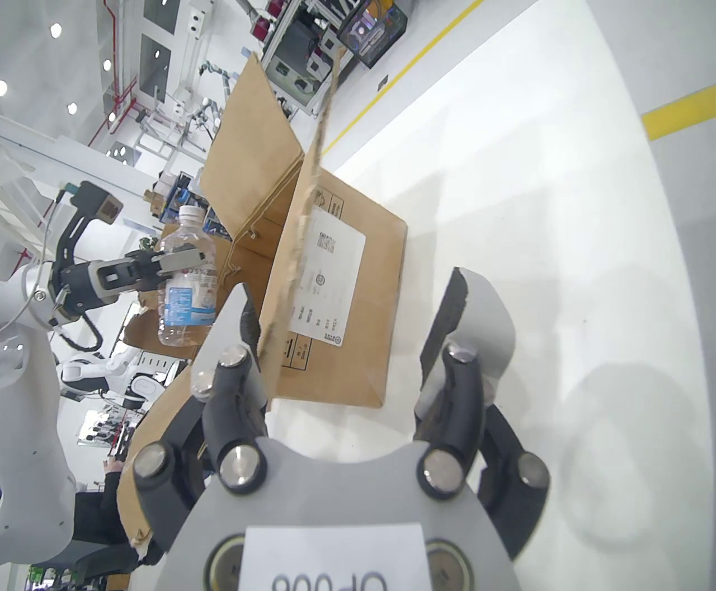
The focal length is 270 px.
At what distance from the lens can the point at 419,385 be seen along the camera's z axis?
0.261 m

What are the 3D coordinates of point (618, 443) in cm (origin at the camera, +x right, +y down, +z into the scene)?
(15.4, 8.8, 13.5)

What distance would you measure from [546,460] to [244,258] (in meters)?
0.515

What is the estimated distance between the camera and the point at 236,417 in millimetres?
67

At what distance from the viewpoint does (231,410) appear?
0.068m

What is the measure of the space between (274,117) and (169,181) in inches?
273.02

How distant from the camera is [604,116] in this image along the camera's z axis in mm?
192

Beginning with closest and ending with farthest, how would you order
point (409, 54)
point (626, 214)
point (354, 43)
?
point (626, 214)
point (409, 54)
point (354, 43)

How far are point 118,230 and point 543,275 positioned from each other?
8.115m

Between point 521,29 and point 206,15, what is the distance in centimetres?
742.5

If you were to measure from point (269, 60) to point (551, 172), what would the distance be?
13.119ft

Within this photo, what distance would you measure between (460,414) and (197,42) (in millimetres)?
7953

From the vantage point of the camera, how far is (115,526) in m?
1.340

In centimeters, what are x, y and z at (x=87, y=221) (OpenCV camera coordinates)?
(-31.9, -8.1, 31.6)

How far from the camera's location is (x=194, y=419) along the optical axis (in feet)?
0.249

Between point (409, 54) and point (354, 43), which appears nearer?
point (409, 54)

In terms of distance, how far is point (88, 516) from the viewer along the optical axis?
129.5 centimetres

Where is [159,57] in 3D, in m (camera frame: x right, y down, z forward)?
(-4.223, -5.197, 5.652)

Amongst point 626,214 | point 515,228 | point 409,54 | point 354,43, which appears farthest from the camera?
point 354,43

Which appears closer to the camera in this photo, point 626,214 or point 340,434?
point 626,214

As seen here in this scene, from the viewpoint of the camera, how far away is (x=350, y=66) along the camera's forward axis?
3064 millimetres

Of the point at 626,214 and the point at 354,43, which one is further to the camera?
the point at 354,43

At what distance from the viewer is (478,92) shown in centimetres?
32.4
